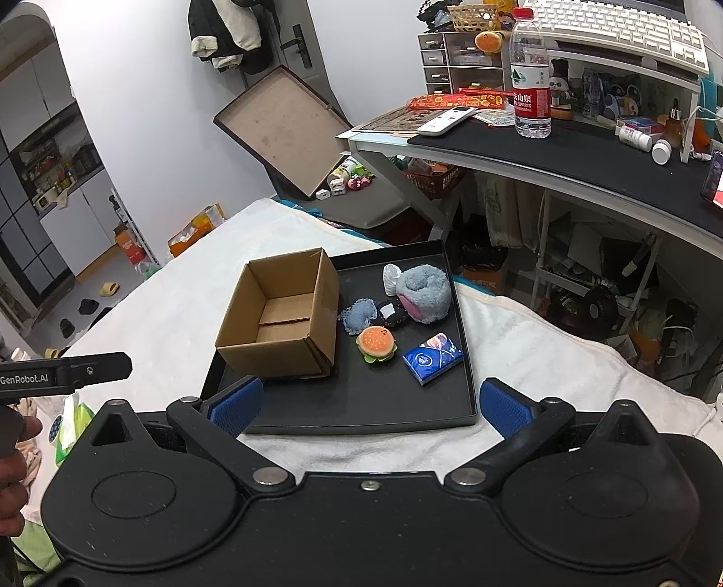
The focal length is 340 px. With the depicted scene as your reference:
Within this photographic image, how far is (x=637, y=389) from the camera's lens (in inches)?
13.21

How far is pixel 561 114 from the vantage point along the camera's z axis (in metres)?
0.492

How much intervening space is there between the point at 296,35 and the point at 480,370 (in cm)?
139.8

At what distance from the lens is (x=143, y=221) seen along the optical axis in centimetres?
146.3

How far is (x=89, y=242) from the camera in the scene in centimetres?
204.6

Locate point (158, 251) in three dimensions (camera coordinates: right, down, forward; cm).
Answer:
(-117.7, -26.2, 158.1)

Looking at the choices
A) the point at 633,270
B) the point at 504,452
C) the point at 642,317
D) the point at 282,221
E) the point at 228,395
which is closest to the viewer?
the point at 504,452

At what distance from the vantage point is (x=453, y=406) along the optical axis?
0.407m

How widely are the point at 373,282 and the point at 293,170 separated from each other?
1.855 ft

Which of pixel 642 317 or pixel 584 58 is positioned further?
pixel 642 317

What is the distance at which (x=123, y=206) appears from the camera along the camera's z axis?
1370 mm

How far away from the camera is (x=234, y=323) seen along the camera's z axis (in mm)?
505

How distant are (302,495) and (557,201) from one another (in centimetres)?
90.3

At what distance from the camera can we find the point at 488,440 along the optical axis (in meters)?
0.362

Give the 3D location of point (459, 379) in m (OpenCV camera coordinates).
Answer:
(0.119, 0.109, 0.433)

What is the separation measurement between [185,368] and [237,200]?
1485 mm

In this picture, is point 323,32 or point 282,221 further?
point 323,32

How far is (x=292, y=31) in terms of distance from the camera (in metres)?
1.038

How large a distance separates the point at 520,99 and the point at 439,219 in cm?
51.4

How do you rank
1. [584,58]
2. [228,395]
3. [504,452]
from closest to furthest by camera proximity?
[504,452], [228,395], [584,58]

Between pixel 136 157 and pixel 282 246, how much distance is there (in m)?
1.267

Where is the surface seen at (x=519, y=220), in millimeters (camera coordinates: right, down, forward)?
(365, -194, 750)

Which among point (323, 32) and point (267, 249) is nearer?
point (267, 249)
